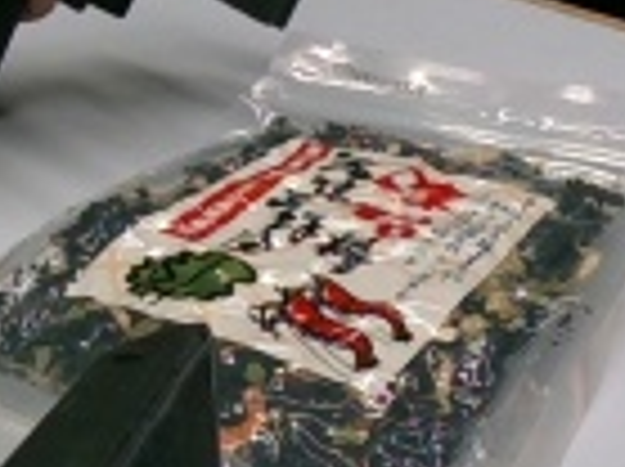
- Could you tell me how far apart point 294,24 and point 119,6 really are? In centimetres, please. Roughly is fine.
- 14 centimetres
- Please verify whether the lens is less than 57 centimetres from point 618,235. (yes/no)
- yes
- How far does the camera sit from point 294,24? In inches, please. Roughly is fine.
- 21 inches
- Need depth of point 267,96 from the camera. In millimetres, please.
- 406 millimetres
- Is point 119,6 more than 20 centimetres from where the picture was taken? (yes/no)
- yes
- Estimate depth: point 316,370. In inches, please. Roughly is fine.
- 9 inches
